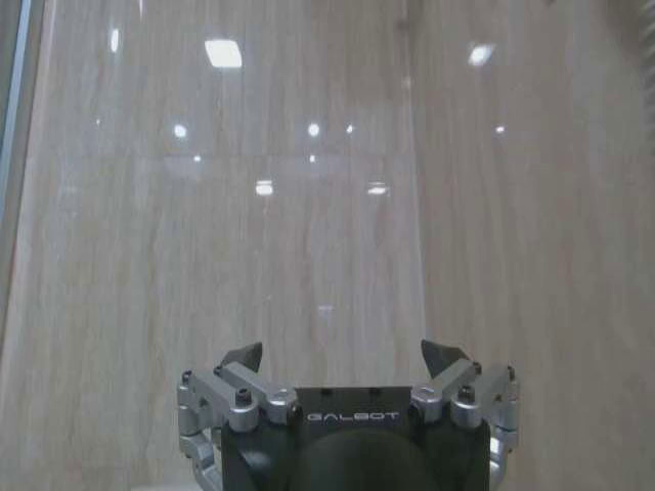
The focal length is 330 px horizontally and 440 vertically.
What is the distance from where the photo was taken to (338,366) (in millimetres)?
649

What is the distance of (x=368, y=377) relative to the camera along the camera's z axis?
65.1 cm

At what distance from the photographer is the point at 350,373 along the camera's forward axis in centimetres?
64.9
